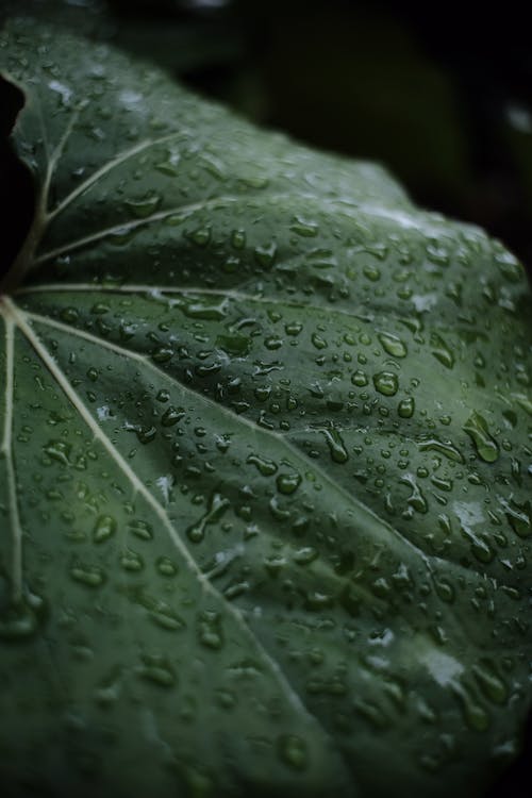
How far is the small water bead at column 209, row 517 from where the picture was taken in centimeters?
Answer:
22.1 centimetres
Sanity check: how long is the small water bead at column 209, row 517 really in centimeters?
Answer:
1.1 centimetres
